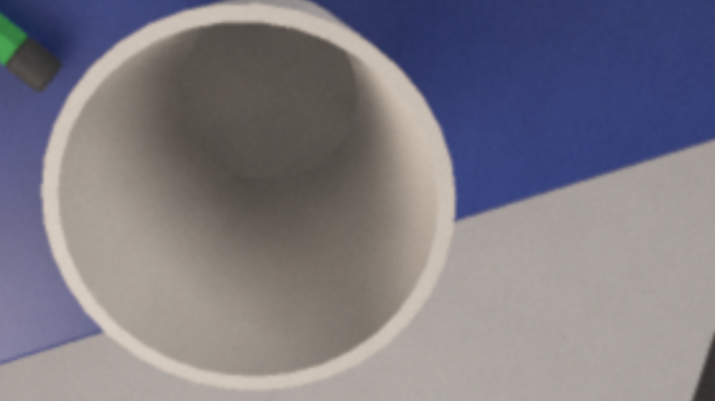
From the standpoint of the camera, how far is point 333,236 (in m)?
0.227

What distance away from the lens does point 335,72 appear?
255 mm

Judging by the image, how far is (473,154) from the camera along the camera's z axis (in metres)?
0.269

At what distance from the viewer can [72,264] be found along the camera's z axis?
0.179 meters

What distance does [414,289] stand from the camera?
0.603 feet

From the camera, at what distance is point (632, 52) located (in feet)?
0.854

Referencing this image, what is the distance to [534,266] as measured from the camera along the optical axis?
948 millimetres

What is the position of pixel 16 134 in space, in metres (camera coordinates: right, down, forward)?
(-0.097, -0.019, 0.261)

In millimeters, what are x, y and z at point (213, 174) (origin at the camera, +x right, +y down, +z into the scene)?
(-39, -7, 256)

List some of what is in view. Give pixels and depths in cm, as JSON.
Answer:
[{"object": "cup", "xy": [248, 195], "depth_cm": 25.5}]

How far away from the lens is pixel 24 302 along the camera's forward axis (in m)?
0.280
